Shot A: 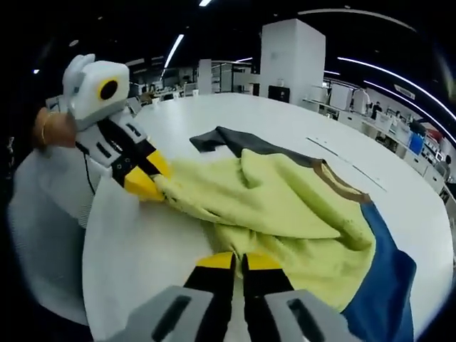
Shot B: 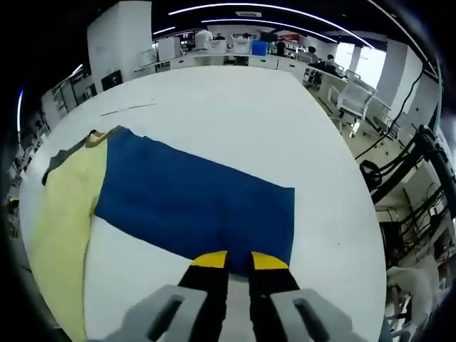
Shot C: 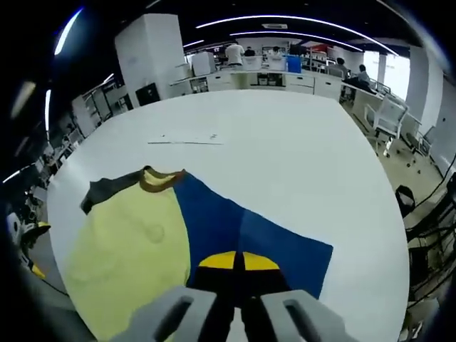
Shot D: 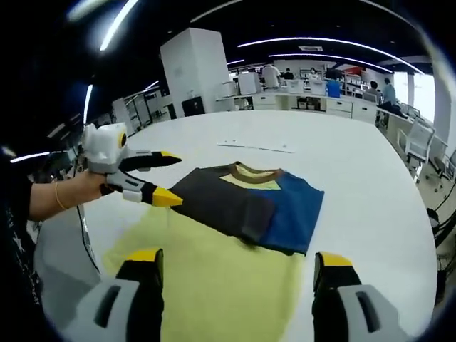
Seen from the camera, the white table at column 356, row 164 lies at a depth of 330mm.
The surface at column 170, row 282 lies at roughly 180mm from the camera.
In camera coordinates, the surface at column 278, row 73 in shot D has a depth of 3368mm.
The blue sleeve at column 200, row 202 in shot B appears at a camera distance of 153mm.
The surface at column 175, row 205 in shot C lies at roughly 246mm from the camera.
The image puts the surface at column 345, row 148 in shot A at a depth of 386mm.
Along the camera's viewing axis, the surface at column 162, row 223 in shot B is 134mm out.
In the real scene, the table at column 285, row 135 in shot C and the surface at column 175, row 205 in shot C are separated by 315mm, point to point.
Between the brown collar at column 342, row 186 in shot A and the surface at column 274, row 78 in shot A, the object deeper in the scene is the surface at column 274, row 78 in shot A.
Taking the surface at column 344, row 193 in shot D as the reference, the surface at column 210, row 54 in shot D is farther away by 1933mm.
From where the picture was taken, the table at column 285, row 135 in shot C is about 372mm away.
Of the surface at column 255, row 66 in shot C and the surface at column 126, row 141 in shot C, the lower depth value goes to the surface at column 126, row 141 in shot C.
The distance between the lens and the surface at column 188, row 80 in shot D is 2320mm.
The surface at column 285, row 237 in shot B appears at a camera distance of 129mm.
